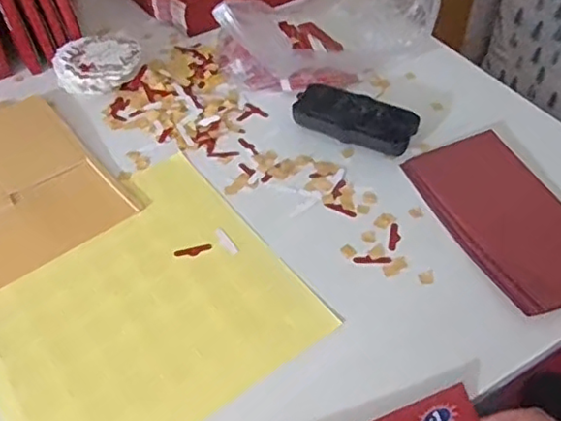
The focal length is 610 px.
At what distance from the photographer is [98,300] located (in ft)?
1.432

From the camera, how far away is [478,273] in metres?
0.456

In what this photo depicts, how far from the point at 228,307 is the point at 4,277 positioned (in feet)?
0.551

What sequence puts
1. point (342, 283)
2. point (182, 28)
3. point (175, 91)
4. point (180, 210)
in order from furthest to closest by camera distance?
point (182, 28) → point (175, 91) → point (180, 210) → point (342, 283)

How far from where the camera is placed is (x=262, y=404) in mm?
389

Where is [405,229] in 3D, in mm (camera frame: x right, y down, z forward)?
(101, 15, 492)

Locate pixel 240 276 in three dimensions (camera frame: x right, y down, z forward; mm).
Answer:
(-30, 50, 458)

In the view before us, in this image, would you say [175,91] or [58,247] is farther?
[175,91]

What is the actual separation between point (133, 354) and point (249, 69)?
32.4 cm

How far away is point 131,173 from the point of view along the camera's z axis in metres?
0.529

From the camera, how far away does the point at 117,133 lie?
0.563m

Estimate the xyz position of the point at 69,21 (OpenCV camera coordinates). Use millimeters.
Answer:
(-219, -195, 617)

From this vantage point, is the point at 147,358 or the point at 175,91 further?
the point at 175,91

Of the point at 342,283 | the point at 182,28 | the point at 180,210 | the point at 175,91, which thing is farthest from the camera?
the point at 182,28

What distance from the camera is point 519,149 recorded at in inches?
21.86

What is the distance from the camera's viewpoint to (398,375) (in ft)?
1.316

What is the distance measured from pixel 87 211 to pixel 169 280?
9.9 centimetres

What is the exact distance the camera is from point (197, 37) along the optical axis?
26.55 inches

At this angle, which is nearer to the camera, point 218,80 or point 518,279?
point 518,279

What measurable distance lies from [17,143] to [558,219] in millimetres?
469

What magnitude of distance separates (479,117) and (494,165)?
80 mm

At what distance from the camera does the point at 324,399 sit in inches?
15.31

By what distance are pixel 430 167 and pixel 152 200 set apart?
24.2cm
